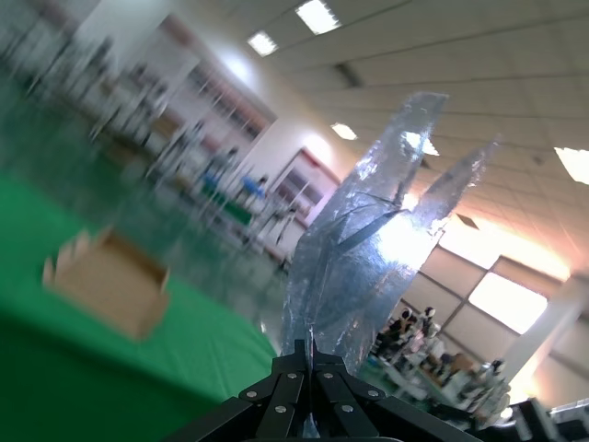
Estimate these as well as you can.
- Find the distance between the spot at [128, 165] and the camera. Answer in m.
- 6.440 m
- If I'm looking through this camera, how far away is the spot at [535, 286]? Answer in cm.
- 704.2 cm
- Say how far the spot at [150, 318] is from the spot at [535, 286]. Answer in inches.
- 317.5 in
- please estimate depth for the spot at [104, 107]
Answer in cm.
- 620.4 cm
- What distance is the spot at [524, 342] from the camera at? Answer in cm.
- 608.2 cm
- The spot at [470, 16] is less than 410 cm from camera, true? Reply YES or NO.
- YES
